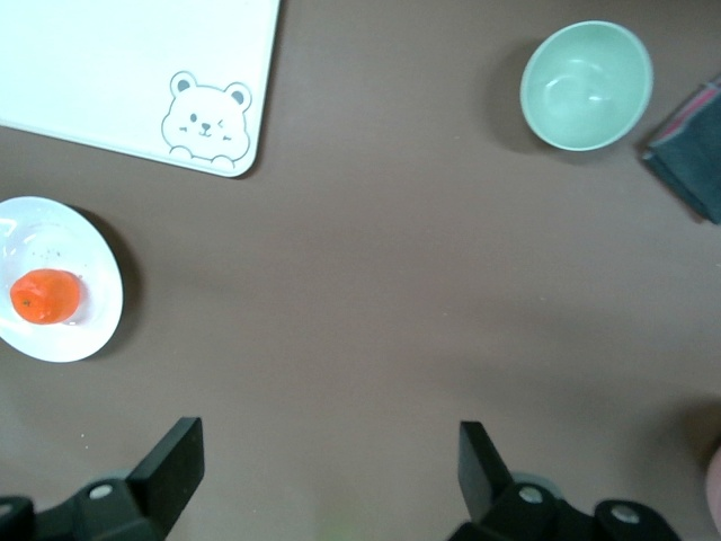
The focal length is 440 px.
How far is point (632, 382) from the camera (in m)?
0.525
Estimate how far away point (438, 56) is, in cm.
48.3
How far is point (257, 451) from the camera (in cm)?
61.6
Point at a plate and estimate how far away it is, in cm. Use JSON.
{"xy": [43, 233], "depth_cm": 58.0}
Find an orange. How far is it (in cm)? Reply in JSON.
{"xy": [46, 295], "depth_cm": 54.6}
